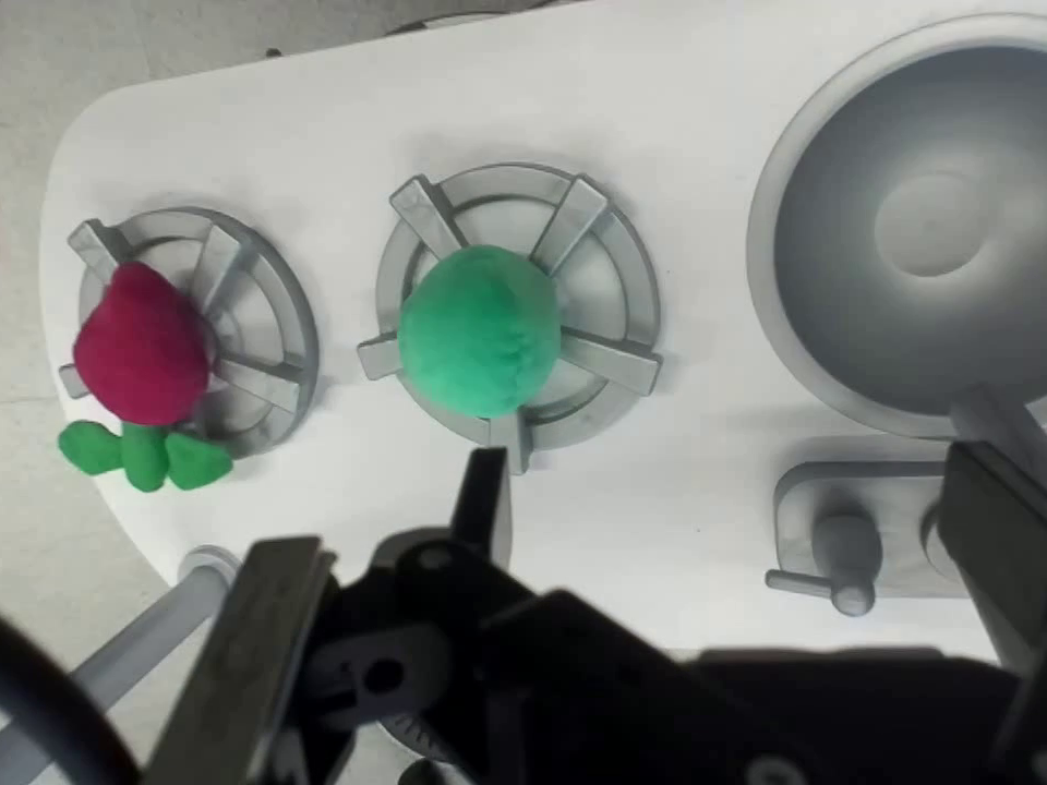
A gripper closing on the green ball at pixel (482,325) needs an opening of about 0.063 m.
A string stretched from the round sink basin at pixel (976,232) to the green ball at pixel (482,325) would measure 0.214 m.
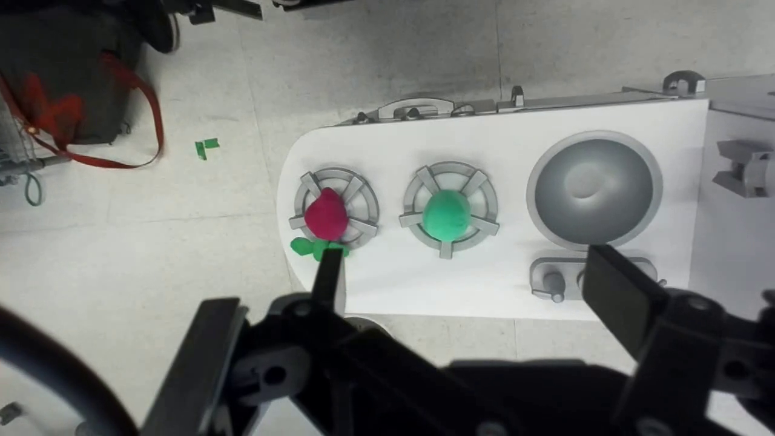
A string stretched from the green ball at pixel (448,208) to the round sink basin at pixel (596,176) would measure 0.213 m.
